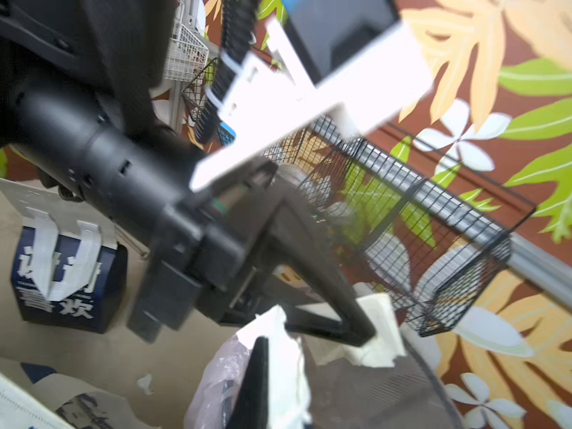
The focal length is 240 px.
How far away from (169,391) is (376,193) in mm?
471

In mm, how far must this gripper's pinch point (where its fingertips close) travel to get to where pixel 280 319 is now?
12

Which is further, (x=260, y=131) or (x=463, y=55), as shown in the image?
(x=463, y=55)

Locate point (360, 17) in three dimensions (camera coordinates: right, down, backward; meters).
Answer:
(0.021, -0.054, -0.073)

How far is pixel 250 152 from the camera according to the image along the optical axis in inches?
3.53

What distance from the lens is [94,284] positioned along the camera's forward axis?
33.3 cm

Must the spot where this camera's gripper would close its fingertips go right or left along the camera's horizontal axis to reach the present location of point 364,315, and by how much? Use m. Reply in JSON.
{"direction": "right", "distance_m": 0.046}

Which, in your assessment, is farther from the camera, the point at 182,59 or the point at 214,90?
the point at 182,59

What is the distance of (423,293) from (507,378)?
14.9 centimetres

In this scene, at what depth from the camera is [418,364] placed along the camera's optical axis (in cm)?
28.3

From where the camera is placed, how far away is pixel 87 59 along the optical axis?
0.085 m

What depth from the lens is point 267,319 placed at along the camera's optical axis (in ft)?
0.331

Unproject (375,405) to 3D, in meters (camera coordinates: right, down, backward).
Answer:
(0.112, 0.226, -0.316)

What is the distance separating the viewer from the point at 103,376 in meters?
0.355

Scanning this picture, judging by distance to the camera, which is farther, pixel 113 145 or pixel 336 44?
pixel 113 145

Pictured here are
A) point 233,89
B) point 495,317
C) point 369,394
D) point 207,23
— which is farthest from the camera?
point 207,23

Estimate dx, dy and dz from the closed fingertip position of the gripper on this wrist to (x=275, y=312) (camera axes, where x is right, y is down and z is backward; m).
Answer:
(0.003, -0.011, -0.008)

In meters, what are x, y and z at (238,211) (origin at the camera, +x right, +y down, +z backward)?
(-0.018, -0.001, -0.088)

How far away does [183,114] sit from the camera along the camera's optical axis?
784 millimetres

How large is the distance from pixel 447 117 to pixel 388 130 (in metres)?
0.080

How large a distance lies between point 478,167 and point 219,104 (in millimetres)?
391

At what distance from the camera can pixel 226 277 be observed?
0.078 meters

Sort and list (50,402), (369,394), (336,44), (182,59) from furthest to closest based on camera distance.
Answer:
(182,59) → (369,394) → (50,402) → (336,44)

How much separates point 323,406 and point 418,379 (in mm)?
153

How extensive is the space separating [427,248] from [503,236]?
107 mm

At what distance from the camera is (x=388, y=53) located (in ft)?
0.245

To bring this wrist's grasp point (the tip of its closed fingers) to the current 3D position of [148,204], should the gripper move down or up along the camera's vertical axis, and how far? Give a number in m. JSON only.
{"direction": "up", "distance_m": 0.055}
